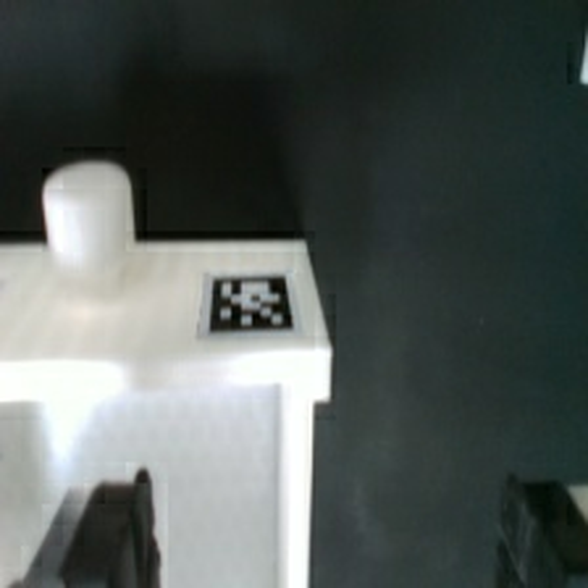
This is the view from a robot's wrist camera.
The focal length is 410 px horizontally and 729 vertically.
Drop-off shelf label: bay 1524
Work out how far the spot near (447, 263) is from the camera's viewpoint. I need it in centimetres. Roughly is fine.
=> The depth is 14 cm.
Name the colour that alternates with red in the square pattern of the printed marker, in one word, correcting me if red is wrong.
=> Black-and-white
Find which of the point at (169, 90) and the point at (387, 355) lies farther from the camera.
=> The point at (387, 355) is the more distant one.
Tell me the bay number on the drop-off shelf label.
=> The drop-off shelf label gives bay 1524.
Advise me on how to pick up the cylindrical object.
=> Close the jaws gently around its sides and lift it straight up so that it doesn't tip over.
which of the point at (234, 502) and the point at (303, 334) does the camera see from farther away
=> That would be the point at (234, 502).
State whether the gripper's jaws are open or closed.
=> The gripper's jaws are open, spread wide apart.
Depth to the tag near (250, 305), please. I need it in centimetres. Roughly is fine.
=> The tag near (250, 305) sits about 11 cm away.
